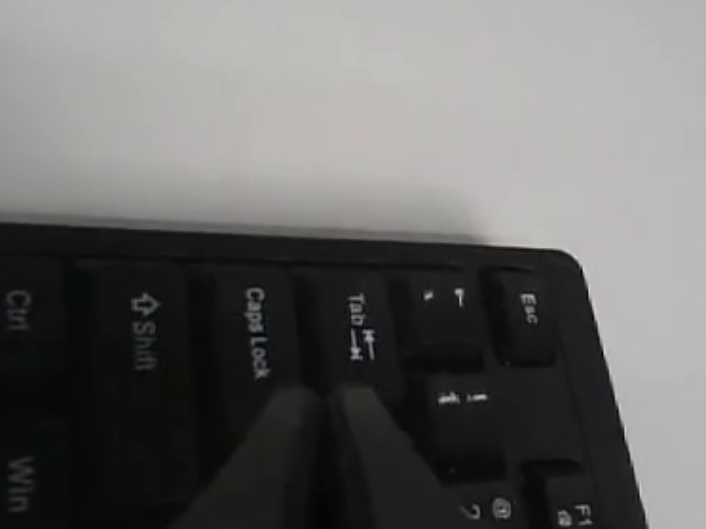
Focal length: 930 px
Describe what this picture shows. A corner of a black keyboard, with keys such as Esc, Tab, Caps Lock and Shift, lies turned sideways on a plain white surface, with dark gripper fingers at the bottom edge.
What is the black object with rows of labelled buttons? A computer keyboard
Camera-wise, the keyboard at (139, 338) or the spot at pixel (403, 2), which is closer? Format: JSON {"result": "keyboard at (139, 338)"}
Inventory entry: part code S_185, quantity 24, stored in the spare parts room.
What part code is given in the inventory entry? S_185
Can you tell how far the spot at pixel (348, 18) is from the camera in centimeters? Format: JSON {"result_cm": 21.2}
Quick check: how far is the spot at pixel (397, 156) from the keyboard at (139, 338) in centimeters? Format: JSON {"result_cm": 8.4}
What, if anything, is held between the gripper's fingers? Nothing that can be seen
